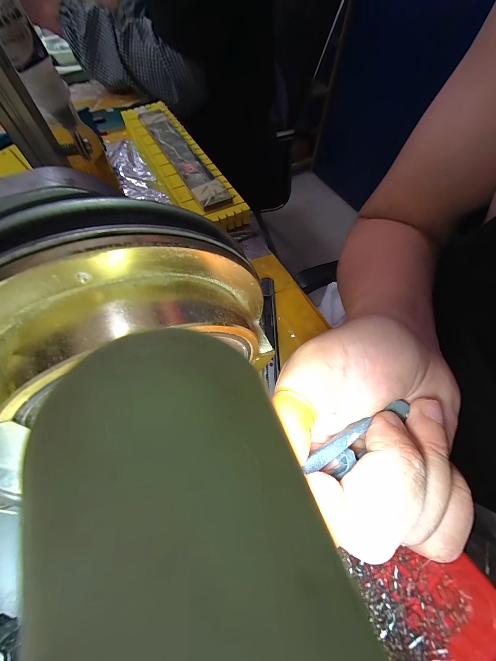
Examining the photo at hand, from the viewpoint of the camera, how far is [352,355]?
4.34 inches

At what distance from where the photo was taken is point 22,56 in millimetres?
208

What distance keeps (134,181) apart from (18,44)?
0.219 m

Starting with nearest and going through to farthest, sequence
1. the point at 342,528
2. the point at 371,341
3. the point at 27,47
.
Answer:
1. the point at 342,528
2. the point at 371,341
3. the point at 27,47

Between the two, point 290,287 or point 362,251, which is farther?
point 290,287

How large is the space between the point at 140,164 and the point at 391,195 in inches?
15.97

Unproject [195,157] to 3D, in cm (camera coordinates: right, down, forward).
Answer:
(-7.9, -26.8, 39.3)

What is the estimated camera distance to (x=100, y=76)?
1.686ft

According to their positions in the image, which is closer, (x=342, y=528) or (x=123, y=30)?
(x=342, y=528)

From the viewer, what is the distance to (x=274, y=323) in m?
0.278

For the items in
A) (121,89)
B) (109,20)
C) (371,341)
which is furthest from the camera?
(121,89)

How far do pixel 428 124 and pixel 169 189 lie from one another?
312mm

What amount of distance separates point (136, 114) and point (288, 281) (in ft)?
1.412

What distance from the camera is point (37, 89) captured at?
0.224 meters

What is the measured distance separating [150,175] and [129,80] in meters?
0.263

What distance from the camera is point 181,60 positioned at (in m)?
0.488

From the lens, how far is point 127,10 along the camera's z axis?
63.8cm

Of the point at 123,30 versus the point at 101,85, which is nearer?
the point at 123,30

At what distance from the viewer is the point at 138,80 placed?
51.3cm

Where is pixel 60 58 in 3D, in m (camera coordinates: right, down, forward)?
(-0.421, -0.618, 0.581)

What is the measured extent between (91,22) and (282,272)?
582 mm

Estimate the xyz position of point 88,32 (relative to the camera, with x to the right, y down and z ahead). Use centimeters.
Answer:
(-28.6, -53.9, 46.2)

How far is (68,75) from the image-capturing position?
586 millimetres
